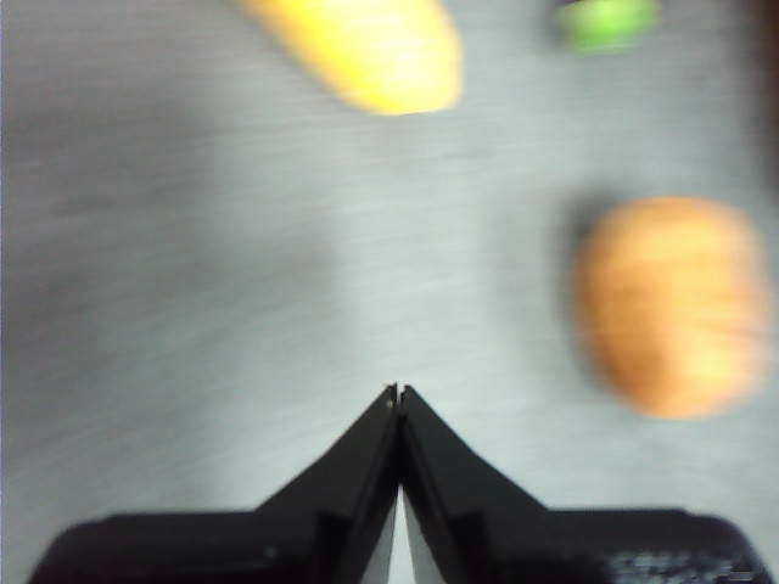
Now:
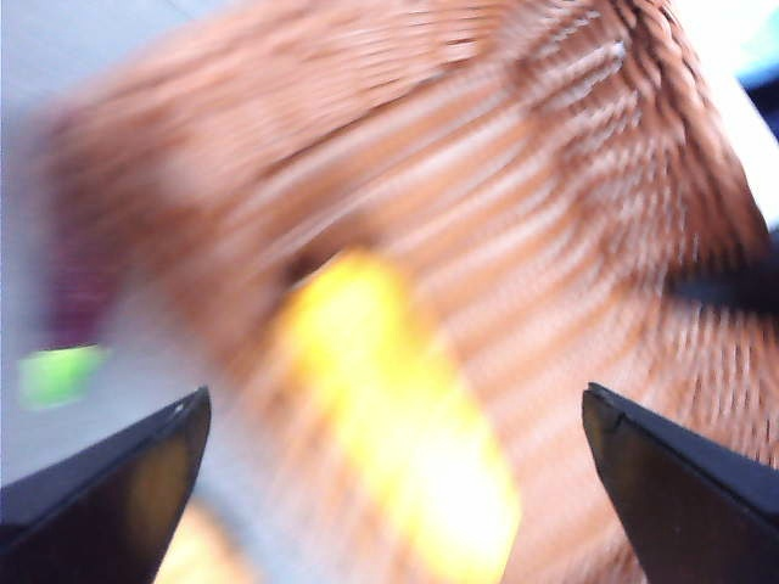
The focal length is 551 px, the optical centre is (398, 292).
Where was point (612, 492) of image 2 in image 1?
on the gripper
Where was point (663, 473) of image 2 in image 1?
on the gripper
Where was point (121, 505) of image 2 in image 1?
on the gripper
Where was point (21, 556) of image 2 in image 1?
on the gripper
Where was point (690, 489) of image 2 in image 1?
on the gripper
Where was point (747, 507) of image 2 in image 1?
on the gripper
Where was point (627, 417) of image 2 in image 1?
on the gripper
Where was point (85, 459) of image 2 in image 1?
on the gripper
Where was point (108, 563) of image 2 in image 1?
on the gripper
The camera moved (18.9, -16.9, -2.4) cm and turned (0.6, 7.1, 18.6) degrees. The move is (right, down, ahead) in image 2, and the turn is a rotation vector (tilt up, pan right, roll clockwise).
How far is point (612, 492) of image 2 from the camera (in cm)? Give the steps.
In image 1: it moves with the camera, so can't triangulate
Estimated depth ≈ 10.2 cm
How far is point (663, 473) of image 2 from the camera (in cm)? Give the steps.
In image 1: it moves with the camera, so can't triangulate
Estimated depth ≈ 8.8 cm
